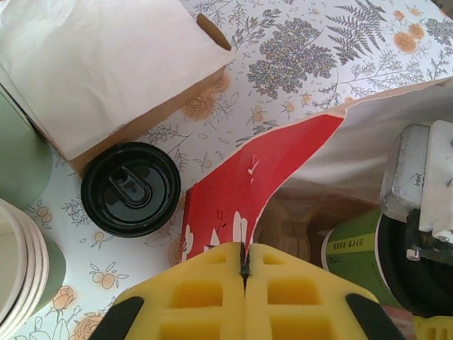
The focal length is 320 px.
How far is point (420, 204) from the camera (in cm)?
13.1
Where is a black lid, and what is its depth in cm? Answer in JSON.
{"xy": [131, 182], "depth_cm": 32.1}
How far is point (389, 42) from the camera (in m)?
0.51
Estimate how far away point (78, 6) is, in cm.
35.1
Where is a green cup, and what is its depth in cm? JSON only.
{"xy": [12, 165], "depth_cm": 24.8}
